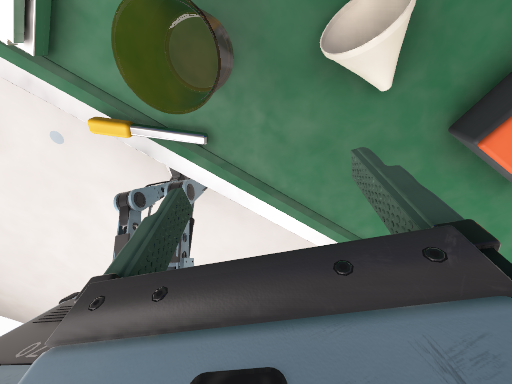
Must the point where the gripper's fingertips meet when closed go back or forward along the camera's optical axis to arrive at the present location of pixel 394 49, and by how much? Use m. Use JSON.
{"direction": "forward", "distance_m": 0.065}

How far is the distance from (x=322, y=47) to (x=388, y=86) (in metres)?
0.097

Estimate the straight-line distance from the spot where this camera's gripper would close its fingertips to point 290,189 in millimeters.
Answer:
231

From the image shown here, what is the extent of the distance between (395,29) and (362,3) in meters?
0.079

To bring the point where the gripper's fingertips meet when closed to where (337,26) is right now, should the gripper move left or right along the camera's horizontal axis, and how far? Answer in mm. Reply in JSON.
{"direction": "right", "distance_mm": 85}

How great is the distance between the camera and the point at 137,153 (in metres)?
1.319

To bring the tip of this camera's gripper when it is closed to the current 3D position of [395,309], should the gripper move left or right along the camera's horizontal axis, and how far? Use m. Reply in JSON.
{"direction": "right", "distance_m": 0.022}

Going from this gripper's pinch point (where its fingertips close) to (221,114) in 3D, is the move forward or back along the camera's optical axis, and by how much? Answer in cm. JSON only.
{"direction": "forward", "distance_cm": 16.8}

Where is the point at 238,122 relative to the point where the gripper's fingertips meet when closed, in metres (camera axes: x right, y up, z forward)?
(-0.031, 0.093, 0.173)

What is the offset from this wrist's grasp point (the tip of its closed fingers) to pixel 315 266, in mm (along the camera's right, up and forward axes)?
(9, -26, -94)

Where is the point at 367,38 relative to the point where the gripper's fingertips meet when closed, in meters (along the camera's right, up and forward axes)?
(0.121, 0.168, 0.106)

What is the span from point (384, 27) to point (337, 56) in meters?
0.078

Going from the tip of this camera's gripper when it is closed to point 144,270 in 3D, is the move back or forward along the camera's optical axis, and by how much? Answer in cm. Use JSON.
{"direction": "back", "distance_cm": 4.9}

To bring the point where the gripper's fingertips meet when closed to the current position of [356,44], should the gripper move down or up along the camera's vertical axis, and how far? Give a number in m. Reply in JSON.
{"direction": "up", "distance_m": 0.163}

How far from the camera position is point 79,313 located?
0.066 metres

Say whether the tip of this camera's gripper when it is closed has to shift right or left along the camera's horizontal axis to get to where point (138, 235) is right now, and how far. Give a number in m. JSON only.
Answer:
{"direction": "left", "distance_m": 0.066}

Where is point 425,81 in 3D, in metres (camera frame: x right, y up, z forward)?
(0.208, 0.136, 0.280)

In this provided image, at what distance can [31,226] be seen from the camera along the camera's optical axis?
172.1 centimetres

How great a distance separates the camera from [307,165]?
352 mm

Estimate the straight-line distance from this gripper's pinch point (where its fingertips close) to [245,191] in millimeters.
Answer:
236
